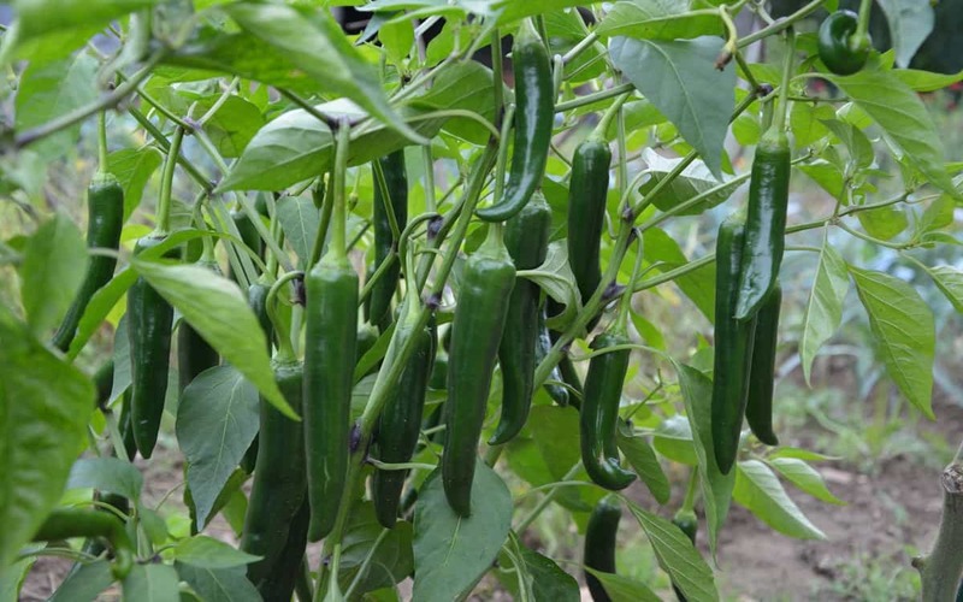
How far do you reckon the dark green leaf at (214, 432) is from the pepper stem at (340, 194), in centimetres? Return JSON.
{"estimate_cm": 15.9}
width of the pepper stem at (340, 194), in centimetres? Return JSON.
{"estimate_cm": 0.6}
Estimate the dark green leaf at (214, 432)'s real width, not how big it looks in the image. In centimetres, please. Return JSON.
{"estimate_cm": 3.6}
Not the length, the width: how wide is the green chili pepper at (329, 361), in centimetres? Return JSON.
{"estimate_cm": 1.9}
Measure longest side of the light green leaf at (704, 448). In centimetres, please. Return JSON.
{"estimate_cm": 9.2}
